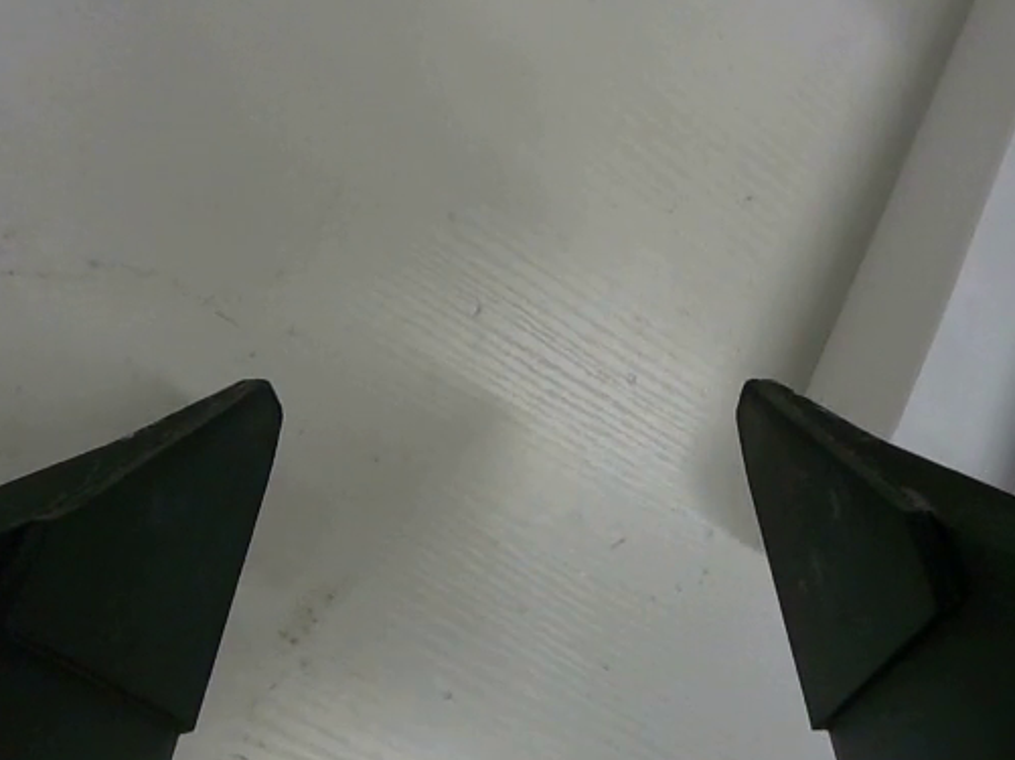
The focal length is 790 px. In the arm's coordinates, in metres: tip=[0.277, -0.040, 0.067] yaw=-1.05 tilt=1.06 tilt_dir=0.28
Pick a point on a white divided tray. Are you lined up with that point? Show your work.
White divided tray: at (1005, 335)
Going straight down, the gripper lands at: (426, 404)
Gap right in the picture ≈ 0.203 m
Gap up in the picture ≈ 0.023 m
Picture right, in the arm's axes = (cos(yaw), sin(yaw)) = (cos(-1.05), sin(-1.05)) = (0.498, -0.867)
Picture up, in the arm's axes = (-sin(yaw), cos(yaw)) = (0.867, 0.498)
Move = gap right * picture right + gap up * picture up = 0.203 * (0.498, -0.867) + 0.023 * (0.867, 0.498) = (0.121, -0.165) m
Goal = tip + move = (0.277, -0.040) + (0.121, -0.165) = (0.398, -0.205) m
Length of the move = sqrt(0.121^2 + (-0.165)^2) = 0.205 m
Lined up (within 0.02 m)? 0.205 >= 0.02, so no
